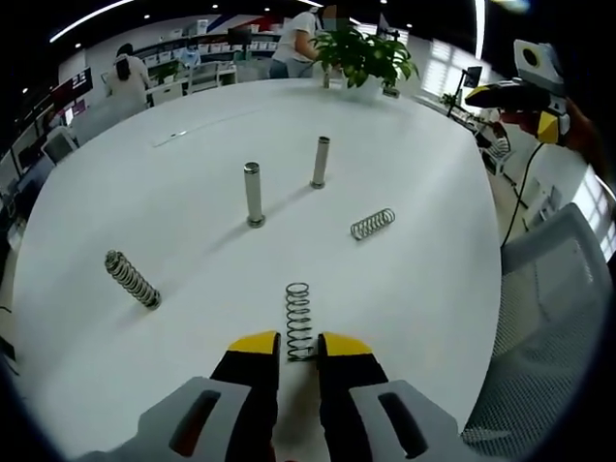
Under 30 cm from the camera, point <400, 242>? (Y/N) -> Y
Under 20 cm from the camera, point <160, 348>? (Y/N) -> Y
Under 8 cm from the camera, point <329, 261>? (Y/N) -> N
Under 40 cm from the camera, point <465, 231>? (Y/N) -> Y
